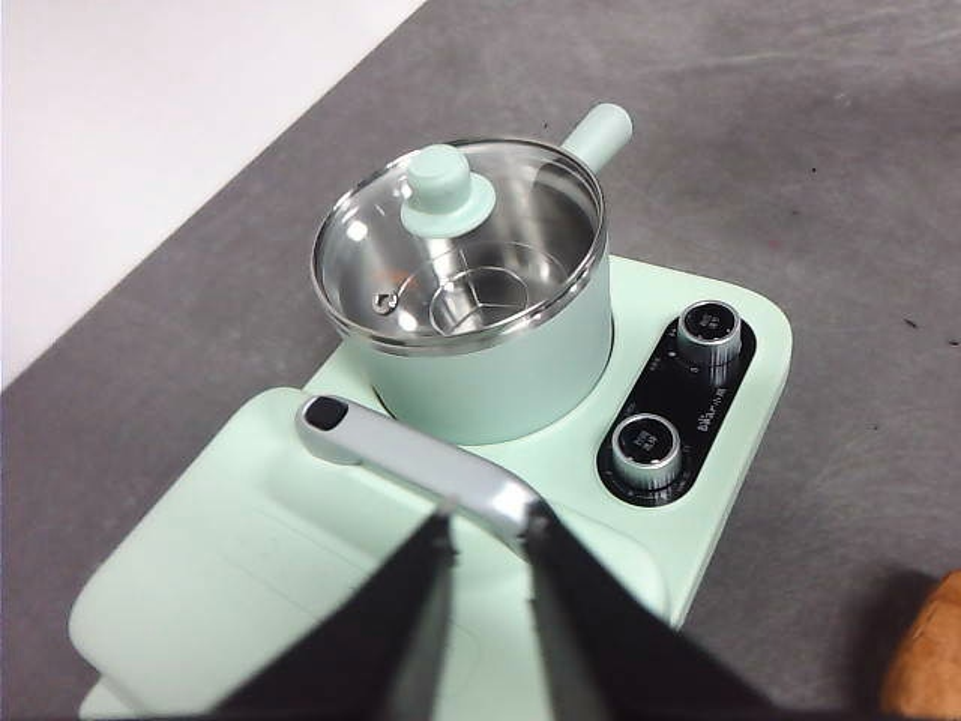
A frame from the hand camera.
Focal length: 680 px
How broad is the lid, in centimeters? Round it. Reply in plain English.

The width of the lid is 10 cm.

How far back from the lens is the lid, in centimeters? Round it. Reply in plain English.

Along the camera's viewing axis, the lid is 42 cm out.

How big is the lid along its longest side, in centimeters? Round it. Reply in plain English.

Lengthwise, the lid comes in at around 16 cm.

